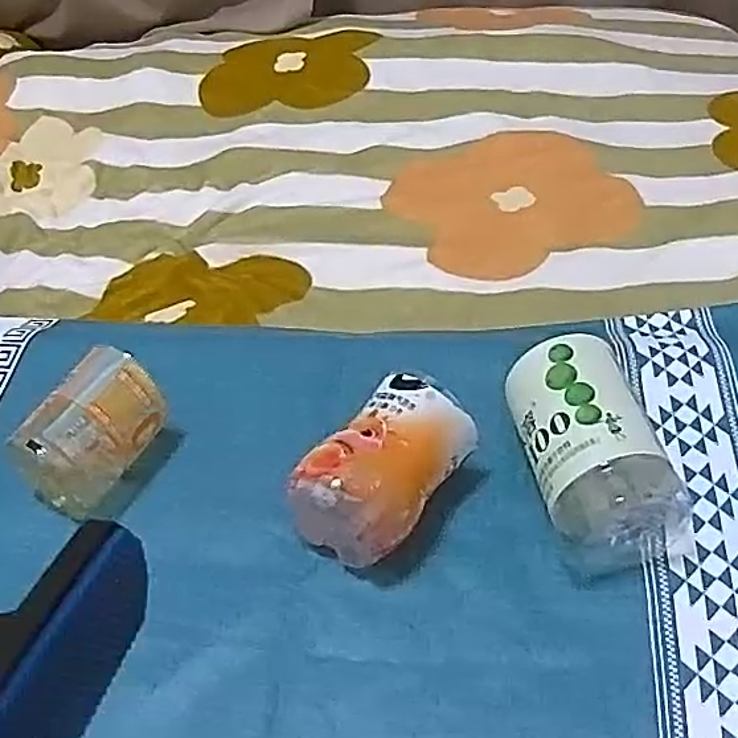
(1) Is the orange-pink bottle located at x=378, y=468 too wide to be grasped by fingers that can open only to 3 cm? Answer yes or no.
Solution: yes
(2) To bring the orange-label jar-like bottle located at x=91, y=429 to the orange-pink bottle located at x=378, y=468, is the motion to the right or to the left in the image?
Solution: right
